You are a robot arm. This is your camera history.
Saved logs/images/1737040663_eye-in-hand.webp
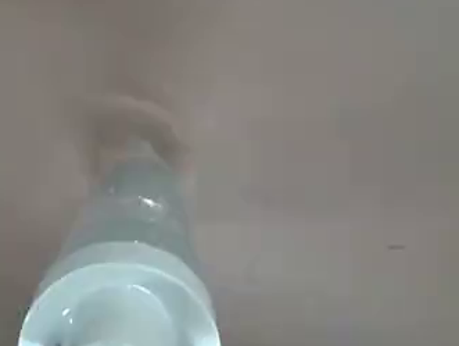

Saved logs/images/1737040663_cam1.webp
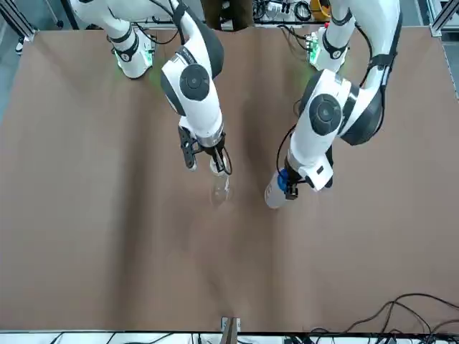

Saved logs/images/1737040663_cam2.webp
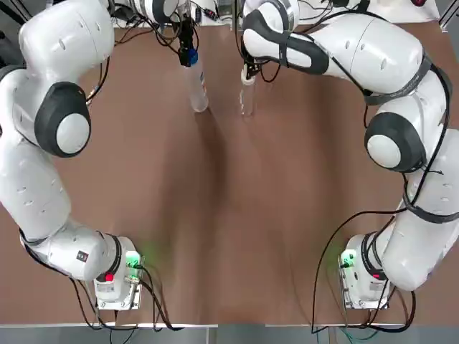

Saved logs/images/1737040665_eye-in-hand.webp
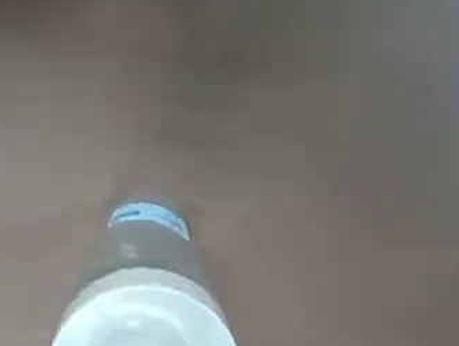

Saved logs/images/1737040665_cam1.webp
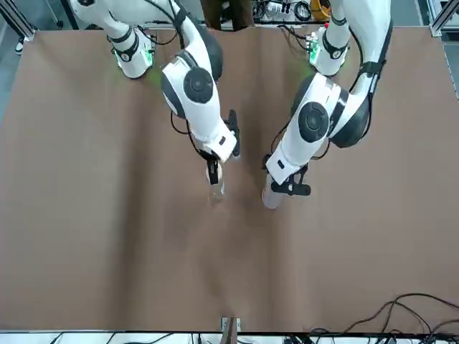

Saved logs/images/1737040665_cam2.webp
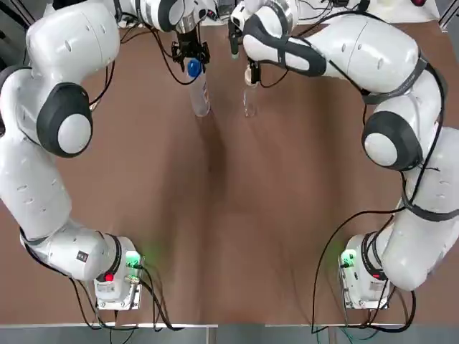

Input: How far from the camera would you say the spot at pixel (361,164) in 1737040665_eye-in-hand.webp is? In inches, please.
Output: ~15.3 inches
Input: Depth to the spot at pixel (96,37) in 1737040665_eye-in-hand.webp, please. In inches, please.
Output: ~13.8 inches
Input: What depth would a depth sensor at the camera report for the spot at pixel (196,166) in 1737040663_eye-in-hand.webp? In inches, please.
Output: ~15.1 inches
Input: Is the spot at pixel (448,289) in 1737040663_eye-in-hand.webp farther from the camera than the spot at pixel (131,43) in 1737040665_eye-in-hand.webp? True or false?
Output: True
